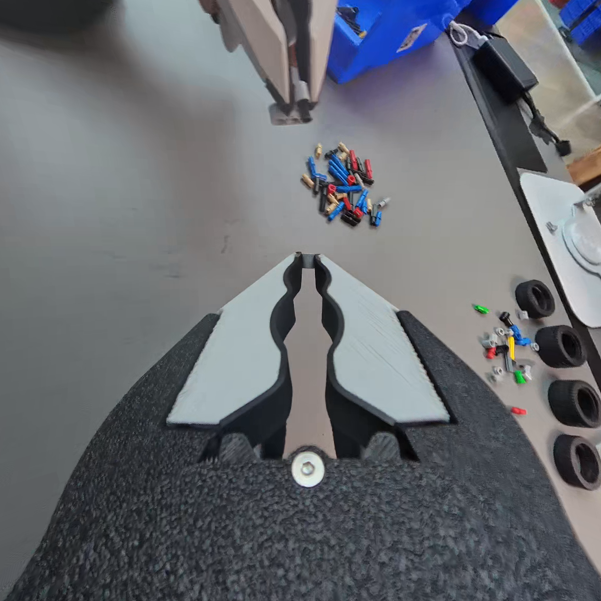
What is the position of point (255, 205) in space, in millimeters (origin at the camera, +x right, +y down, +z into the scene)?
(-36, -78, 229)

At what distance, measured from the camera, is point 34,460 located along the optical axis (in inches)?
5.80

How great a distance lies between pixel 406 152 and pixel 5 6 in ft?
1.141

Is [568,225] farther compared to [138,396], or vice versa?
[568,225]

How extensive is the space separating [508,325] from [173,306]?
0.314 metres

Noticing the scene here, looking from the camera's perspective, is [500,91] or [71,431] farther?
[500,91]

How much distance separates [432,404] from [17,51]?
0.329m

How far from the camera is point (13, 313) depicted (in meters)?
0.159

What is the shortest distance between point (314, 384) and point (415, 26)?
40.8 centimetres

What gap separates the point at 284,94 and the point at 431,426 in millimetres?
144

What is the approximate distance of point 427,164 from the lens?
322mm

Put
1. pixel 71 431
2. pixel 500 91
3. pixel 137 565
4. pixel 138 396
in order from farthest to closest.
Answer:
pixel 500 91 → pixel 71 431 → pixel 138 396 → pixel 137 565

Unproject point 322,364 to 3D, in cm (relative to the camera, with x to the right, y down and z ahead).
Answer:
(1.6, 4.6, 21.0)

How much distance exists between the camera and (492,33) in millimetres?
504

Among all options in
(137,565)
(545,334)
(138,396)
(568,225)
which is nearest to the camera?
(137,565)

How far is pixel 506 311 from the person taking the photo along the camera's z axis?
0.939 ft

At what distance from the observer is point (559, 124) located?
7.135ft

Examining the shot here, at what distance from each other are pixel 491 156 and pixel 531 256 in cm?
15.2

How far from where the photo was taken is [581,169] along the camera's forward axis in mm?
1870

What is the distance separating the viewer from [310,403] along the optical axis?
20.0cm

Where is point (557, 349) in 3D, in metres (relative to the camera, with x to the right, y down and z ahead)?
(0.255, 0.047, 0.275)

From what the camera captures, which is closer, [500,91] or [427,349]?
[427,349]

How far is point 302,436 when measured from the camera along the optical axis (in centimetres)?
19.2
